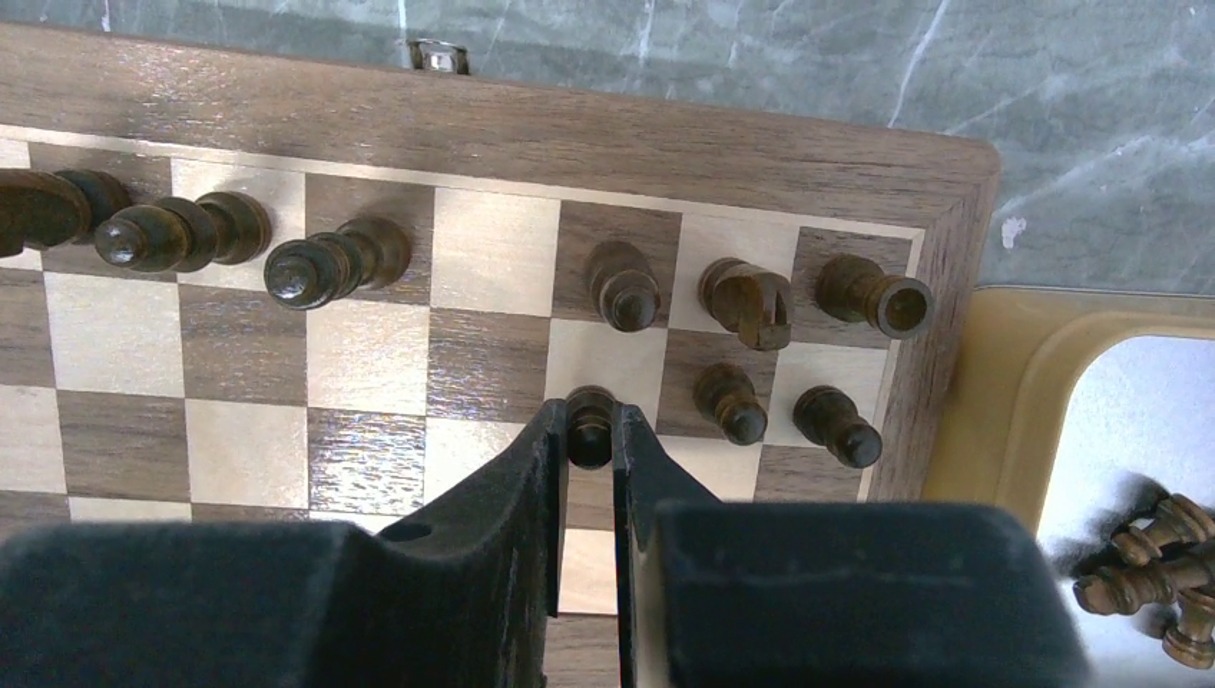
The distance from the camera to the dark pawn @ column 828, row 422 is 15.6 centimeters.
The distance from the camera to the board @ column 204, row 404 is 15.9 centimeters.
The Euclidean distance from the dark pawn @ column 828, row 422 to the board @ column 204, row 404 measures 16.0 centimeters.
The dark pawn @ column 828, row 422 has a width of 1.3 centimeters.
